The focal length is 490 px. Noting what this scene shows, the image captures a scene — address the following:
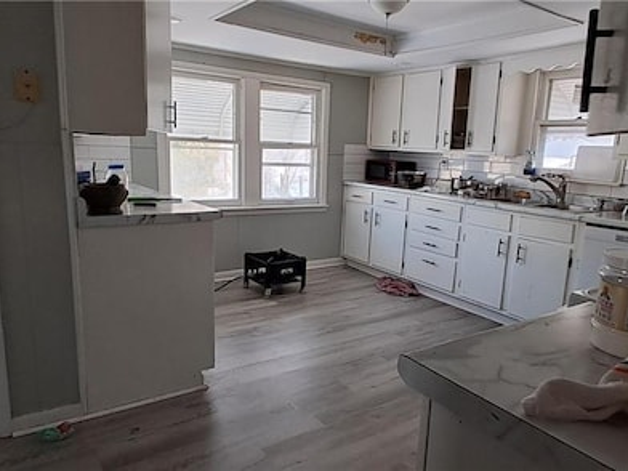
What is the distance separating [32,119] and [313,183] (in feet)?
11.2

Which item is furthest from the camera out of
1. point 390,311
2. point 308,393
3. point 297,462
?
point 390,311

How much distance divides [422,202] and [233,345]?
2.13 metres

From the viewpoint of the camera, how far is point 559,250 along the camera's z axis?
3.23m

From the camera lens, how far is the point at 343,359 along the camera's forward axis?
3009 mm

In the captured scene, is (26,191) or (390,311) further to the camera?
(390,311)

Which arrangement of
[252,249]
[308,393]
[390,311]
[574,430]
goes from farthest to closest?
[252,249] > [390,311] > [308,393] > [574,430]

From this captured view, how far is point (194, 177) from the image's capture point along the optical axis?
4.50 metres

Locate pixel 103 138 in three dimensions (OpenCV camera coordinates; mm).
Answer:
(-1621, -749, 3838)

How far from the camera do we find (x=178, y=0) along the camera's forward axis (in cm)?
288

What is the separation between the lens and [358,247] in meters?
5.16

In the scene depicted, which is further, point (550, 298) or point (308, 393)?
point (550, 298)

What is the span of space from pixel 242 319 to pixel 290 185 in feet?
6.13

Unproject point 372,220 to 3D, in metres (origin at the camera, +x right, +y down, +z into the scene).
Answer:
(0.60, -0.16, 4.94)

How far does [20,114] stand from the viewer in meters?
1.96

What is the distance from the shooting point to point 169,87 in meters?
3.32

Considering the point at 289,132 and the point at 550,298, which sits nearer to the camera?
the point at 550,298

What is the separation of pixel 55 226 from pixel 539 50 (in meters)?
3.49

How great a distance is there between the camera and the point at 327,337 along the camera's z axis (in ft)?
11.0

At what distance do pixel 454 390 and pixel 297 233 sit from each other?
4388 mm

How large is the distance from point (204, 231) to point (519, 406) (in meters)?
1.93

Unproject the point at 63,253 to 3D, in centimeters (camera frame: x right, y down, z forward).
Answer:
(-107, 8, 213)

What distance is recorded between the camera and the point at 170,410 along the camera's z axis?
238 centimetres
